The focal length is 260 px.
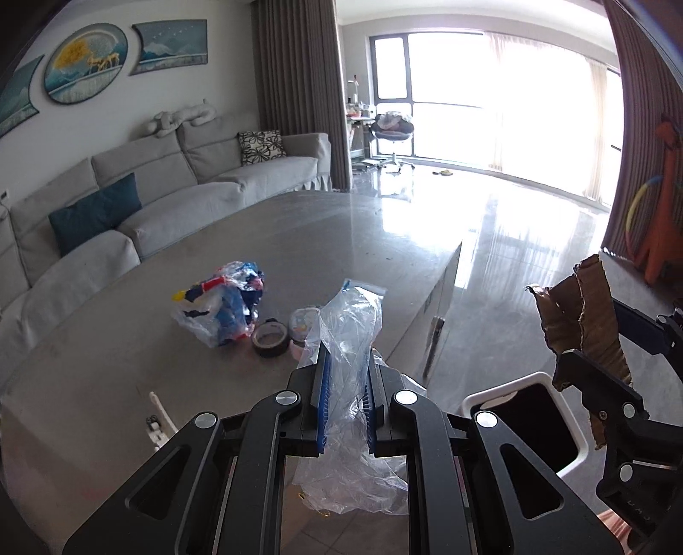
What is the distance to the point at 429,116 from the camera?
10.043 feet

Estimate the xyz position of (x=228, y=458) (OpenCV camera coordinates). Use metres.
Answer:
(-0.034, 0.052, 0.062)

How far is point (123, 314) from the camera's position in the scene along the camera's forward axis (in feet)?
1.251

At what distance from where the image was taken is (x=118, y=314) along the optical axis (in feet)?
1.250

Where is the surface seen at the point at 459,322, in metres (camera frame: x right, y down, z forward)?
(0.423, 0.128, 0.877)

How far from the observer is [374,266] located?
17.57 inches

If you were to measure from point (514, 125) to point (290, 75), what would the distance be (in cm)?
280.1

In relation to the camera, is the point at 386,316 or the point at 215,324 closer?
the point at 215,324

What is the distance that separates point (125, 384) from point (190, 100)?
235.5cm

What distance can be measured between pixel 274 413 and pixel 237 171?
6.179 ft

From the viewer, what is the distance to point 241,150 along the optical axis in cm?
185.1

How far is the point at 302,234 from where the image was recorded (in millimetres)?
583

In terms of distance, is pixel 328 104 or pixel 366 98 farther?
pixel 366 98

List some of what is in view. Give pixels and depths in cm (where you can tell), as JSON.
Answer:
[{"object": "round lidded tub", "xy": [303, 322], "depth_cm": 32.6}, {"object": "grey table", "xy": [214, 256], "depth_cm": 53.6}, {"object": "tape roll", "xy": [269, 337], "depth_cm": 31.1}, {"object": "white-rimmed bin", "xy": [534, 410], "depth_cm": 34.4}, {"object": "clear plastic bag", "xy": [352, 333]}]

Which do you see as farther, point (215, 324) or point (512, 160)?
point (512, 160)

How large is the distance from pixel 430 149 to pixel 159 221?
11.891 ft

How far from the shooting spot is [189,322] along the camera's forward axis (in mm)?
279

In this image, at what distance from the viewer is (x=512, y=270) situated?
112.9 centimetres
